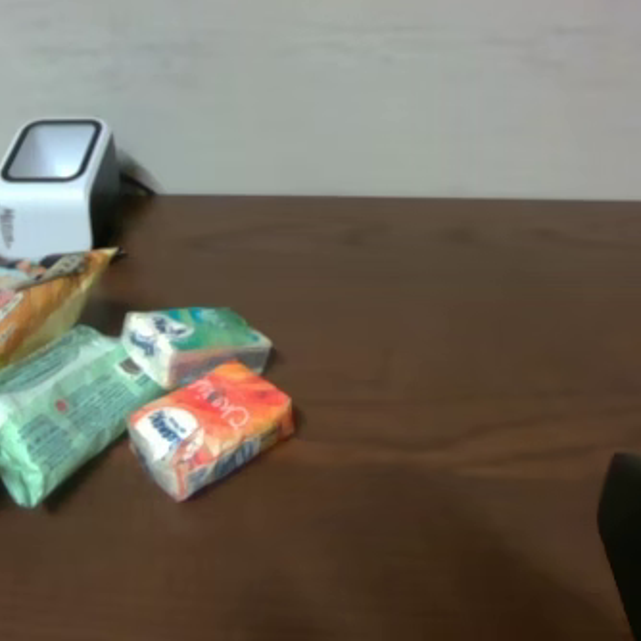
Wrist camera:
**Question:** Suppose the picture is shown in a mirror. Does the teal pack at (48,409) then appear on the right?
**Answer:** yes

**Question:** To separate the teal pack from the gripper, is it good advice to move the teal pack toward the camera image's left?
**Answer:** yes

